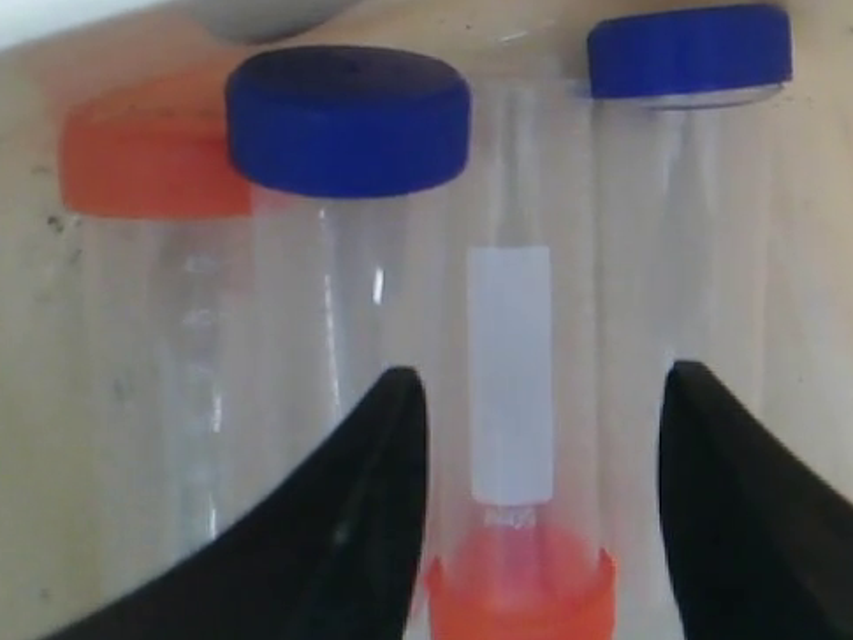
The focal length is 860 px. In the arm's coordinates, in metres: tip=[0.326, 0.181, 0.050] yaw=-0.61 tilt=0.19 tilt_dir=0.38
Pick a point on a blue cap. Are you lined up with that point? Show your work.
Blue cap: at (336, 120)
Going straight down, the gripper lands at: (518, 327)
Error right in the image ≈ -0.027 m
Error up in the image ≈ 0.042 m
Image right, in the arm's axes = (cos(yaw), sin(yaw)) = (cos(-0.61), sin(-0.61)) = (0.820, -0.573)
Image up, in the arm's axes = (-sin(yaw), cos(yaw)) = (0.573, 0.820)
Move = error right × image right + error up × image up = -0.027 × (0.820, -0.573) + 0.042 × (0.573, 0.820) = (0.002, 0.050) m
Target = tip + move = (0.326, 0.181) + (0.002, 0.050) = (0.328, 0.231) m
Length of the move = √(0.002² + 0.050²) = 0.050 m
Lined up (within 0.02 m)? 0.050 ≥ 0.02, so no
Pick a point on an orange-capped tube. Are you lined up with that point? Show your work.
Orange-capped tube: at (521, 579)
Going straight down, the gripper lands at: (518, 327)
Error right in the image ≈ 0.000 m
Error up in the image ≈ -0.042 m
Image right, in the arm's axes = (cos(yaw), sin(yaw)) = (cos(-0.61), sin(-0.61)) = (0.820, -0.573)
Image up, in the arm's axes = (-sin(yaw), cos(yaw)) = (0.573, 0.820)
Move = error right × image right + error up × image up = 0.000 × (0.820, -0.573) + (-0.042) × (0.573, 0.820) = (-0.024, -0.034) m
Target = tip + move = (0.326, 0.181) + (-0.024, -0.034) = (0.302, 0.147) m
Length of the move = √((-0.024)² + (-0.034)²) = 0.042 m
Lined up (within 0.02 m)? 0.042 ≥ 0.02, so no
